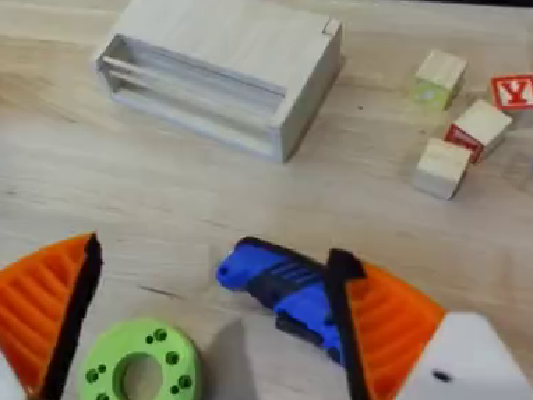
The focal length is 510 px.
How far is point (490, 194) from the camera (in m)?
0.381
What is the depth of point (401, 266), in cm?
37.4
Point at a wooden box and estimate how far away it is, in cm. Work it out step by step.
Position in the image: (215, 59)
Opposite edges: (116, 23), (324, 97)
Size in the image = √((324 - 116)² + (97 - 23)²) = 221 px
True size ≈ 19.1 cm
Distance from the camera = focal length × true size / size in the image = 510 × 19.1 / 221 = 44.1 cm
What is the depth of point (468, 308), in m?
0.354
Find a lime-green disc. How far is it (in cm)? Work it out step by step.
Position in the image: (141, 337)
Opposite edges: (83, 367), (200, 370)
Size in the image = √((200 - 83)² + (370 - 367)²) = 117 px
True size ≈ 8.7 cm
Distance from the camera = focal length × true size / size in the image = 510 × 8.7 / 117 = 37.9 cm
